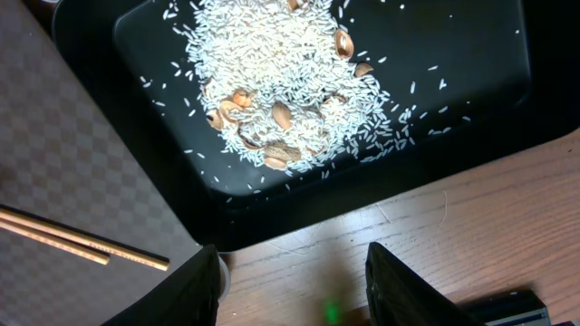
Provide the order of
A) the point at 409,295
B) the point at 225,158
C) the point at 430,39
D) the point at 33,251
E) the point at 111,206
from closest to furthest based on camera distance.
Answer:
the point at 409,295 → the point at 430,39 → the point at 225,158 → the point at 111,206 → the point at 33,251

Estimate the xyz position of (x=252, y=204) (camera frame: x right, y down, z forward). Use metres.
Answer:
(-0.029, 0.036, 0.249)

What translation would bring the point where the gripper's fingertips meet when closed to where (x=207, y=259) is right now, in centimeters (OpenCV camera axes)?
(-2.3, -0.6, -0.8)

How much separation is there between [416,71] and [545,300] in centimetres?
27.0

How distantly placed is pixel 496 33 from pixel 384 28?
72mm

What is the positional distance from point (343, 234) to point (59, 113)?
0.250 metres

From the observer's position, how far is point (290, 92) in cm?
20.7

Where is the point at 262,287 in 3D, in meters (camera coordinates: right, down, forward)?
(-0.025, 0.125, 0.292)

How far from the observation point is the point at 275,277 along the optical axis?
0.286 m

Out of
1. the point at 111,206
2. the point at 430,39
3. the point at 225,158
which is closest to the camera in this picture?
the point at 430,39

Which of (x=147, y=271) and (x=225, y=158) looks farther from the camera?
(x=147, y=271)

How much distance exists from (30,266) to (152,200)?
162 mm

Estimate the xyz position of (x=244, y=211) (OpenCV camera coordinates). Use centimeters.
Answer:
(-3.6, 4.2, 25.0)

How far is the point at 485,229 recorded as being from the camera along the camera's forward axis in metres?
0.254

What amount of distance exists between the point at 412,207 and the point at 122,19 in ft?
0.850

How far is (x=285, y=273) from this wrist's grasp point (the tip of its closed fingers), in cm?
20.2

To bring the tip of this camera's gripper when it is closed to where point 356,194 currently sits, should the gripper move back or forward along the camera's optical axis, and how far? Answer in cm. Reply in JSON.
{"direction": "forward", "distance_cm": 12.0}

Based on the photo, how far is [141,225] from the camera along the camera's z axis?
26.5 centimetres

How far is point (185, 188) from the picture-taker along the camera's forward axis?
0.752 ft

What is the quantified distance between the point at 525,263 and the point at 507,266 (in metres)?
0.015

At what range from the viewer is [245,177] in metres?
0.240

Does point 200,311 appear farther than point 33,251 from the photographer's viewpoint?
No

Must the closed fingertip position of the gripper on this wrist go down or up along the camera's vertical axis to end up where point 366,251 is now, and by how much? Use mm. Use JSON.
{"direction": "down", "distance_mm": 47}

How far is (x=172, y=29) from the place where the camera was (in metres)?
0.196

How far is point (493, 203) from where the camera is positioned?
0.242 metres

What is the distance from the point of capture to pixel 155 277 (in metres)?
0.291

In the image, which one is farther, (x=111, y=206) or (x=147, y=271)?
(x=147, y=271)
